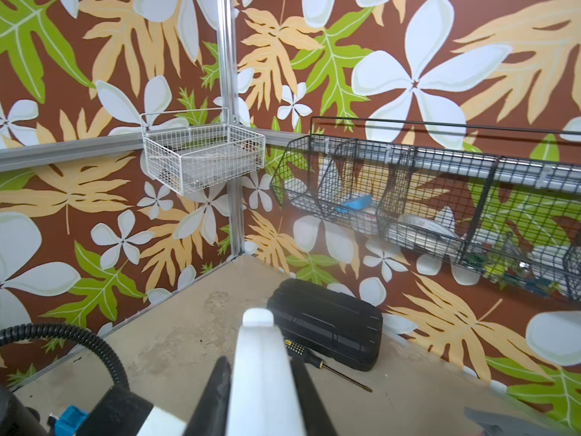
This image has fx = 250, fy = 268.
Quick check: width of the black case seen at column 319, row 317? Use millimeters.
About 140 mm.
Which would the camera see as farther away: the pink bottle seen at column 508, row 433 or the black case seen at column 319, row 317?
The black case.
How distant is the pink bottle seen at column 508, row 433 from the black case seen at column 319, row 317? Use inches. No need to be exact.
About 12 in.
